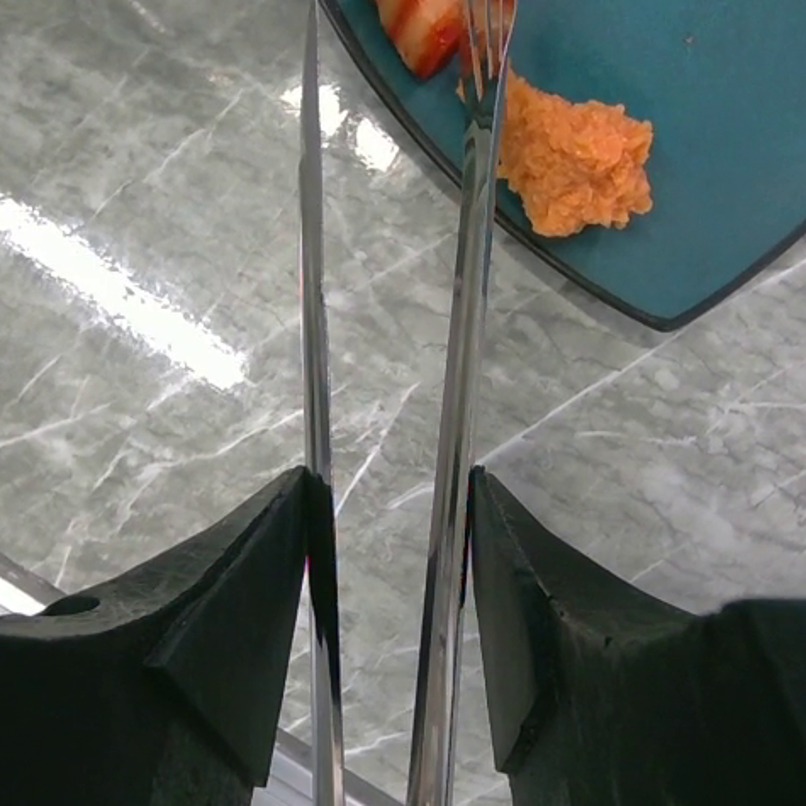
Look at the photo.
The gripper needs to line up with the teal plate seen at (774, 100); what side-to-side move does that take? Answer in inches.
4.9 inches to the right, roughly.
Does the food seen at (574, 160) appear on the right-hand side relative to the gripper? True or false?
true
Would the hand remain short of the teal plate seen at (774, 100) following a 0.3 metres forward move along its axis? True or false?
false
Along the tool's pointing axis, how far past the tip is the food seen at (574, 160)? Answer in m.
0.098 metres ahead.
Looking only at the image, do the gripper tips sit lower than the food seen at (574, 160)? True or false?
True.
